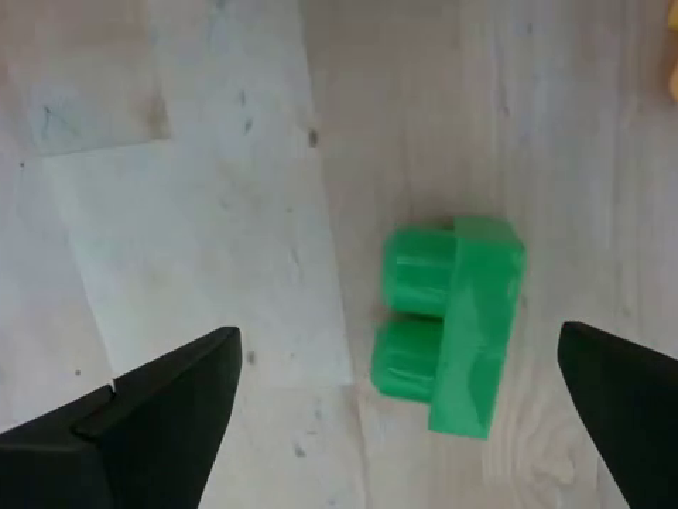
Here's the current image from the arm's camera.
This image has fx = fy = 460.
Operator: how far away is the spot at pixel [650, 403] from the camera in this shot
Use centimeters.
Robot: That's 7.4 cm.
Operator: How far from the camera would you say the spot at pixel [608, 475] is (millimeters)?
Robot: Roughly 182 mm from the viewpoint.
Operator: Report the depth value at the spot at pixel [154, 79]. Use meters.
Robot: The depth is 0.141 m.
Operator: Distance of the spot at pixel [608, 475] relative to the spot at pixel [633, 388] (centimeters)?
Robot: Close to 13.7 cm.
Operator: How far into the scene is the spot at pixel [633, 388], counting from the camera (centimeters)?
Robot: Roughly 7.9 cm from the viewpoint.
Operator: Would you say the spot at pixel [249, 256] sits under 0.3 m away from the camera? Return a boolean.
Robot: True
